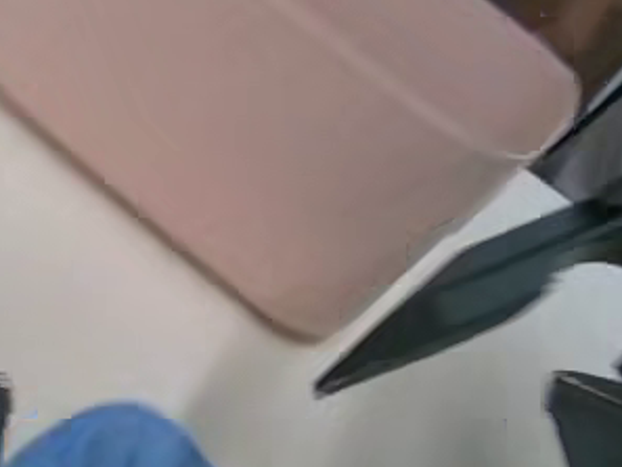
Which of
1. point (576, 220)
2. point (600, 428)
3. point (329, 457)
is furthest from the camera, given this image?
point (329, 457)

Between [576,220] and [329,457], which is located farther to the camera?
[329,457]

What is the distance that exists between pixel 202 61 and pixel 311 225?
0.197ft

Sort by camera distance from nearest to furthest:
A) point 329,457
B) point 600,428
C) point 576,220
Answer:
1. point 600,428
2. point 576,220
3. point 329,457

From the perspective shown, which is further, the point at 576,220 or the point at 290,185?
the point at 290,185

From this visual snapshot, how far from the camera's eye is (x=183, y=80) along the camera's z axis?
25.8 centimetres

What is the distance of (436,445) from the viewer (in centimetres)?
28.7

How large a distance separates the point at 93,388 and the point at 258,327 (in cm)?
7.6

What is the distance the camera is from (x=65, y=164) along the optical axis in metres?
0.30

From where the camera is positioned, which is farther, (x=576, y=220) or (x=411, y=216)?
(x=411, y=216)

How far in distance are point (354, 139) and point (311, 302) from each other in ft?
0.21

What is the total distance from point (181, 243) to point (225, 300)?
25 mm

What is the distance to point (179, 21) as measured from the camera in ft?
0.82

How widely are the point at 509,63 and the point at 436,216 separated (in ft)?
0.46

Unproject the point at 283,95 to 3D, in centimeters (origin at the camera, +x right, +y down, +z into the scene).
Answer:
(-0.9, -4.0, 24.7)

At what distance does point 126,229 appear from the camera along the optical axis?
0.29 meters

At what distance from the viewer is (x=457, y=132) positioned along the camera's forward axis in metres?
0.23

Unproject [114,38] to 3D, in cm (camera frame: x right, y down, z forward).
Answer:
(-6.3, -6.2, 26.3)

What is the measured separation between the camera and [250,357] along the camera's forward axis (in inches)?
10.75

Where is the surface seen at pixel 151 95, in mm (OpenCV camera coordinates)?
(-51, -44, 265)

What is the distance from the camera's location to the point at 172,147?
0.27 meters

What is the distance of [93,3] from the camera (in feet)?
0.86

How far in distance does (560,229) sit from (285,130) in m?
0.09
